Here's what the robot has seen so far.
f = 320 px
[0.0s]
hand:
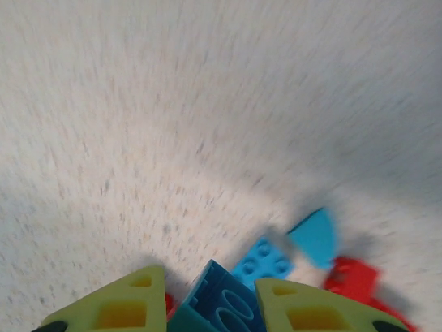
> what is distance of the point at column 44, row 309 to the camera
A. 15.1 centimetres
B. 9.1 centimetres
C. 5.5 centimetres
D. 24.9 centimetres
D
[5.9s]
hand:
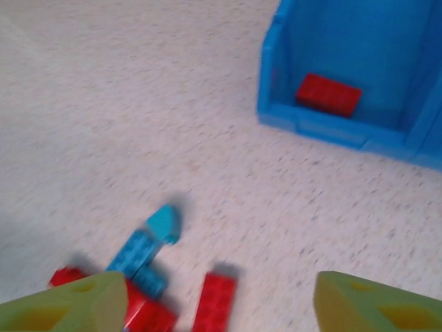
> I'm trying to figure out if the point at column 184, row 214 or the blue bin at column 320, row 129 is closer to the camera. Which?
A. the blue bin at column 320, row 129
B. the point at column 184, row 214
A
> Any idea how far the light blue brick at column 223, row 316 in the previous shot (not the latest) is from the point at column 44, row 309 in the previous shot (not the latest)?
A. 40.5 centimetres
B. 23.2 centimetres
B
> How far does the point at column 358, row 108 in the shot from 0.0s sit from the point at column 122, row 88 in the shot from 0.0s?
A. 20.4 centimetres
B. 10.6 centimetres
A
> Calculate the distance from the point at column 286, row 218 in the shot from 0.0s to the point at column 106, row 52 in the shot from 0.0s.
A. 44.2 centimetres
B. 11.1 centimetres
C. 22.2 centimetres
C
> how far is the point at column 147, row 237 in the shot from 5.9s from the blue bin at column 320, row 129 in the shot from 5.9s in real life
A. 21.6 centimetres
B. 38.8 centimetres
A
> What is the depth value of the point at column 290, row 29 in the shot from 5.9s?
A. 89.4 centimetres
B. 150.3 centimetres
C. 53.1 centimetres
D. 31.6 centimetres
D
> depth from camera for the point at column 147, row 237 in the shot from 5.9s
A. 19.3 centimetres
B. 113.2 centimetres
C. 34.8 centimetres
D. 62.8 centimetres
C
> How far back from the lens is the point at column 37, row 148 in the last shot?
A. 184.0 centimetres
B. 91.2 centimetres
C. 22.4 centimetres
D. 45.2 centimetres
D
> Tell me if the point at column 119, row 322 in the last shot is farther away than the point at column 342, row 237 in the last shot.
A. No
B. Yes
A
